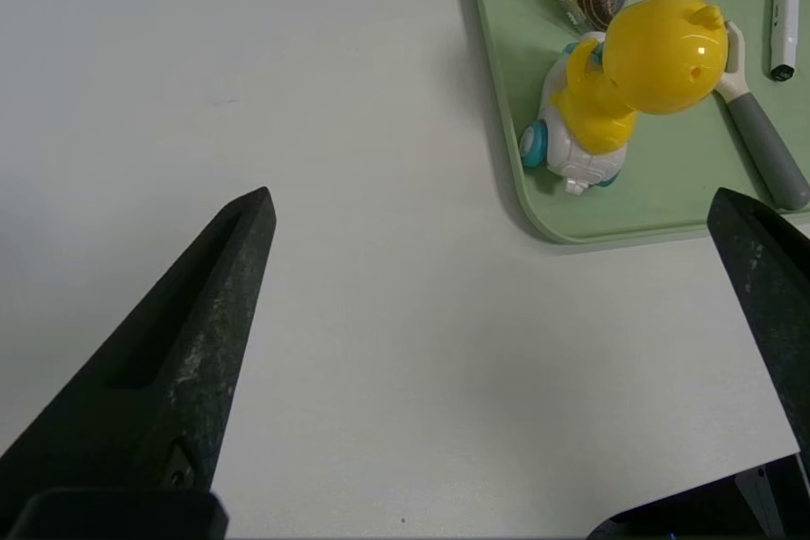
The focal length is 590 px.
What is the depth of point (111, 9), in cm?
28.0
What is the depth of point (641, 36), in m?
0.252
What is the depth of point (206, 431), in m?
0.086
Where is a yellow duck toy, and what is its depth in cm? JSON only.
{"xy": [644, 69], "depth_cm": 25.3}
